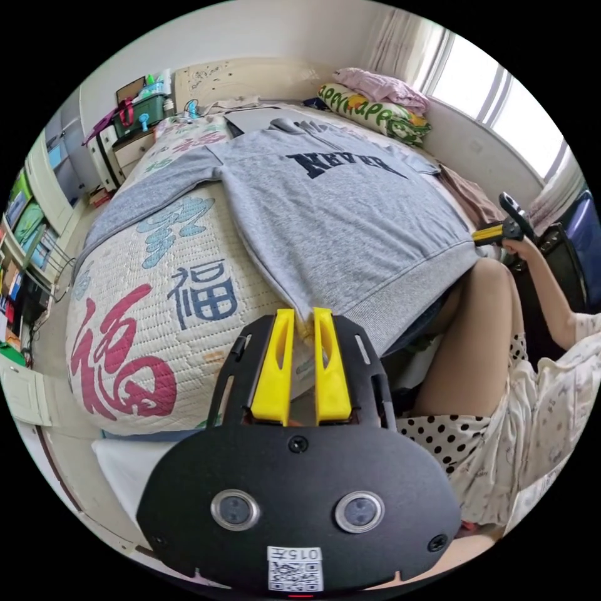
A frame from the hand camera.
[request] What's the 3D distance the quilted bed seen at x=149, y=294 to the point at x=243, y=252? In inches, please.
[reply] 6.7 inches
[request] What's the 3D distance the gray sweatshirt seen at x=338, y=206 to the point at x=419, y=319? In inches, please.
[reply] 11.4 inches
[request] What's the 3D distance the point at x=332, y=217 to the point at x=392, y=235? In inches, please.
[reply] 5.2 inches
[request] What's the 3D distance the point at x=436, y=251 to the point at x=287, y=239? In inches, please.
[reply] 13.6 inches
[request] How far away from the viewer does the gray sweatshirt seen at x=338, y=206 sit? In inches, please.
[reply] 13.1 inches
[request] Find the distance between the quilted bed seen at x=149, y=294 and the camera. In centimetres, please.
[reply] 21.4 centimetres
